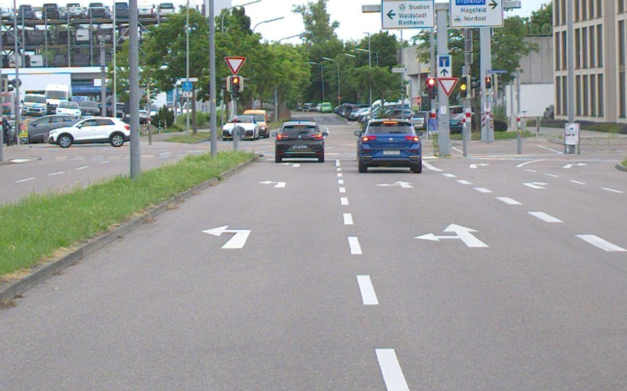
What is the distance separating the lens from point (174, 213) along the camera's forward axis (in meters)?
30.4

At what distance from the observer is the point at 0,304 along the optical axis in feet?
49.8

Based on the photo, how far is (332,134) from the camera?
68.1 metres

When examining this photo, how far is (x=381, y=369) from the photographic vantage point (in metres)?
12.1

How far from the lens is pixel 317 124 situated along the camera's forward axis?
6822 cm

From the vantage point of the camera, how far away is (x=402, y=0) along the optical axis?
252ft

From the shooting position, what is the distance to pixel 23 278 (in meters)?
17.0

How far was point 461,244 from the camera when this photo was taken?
79.1 feet
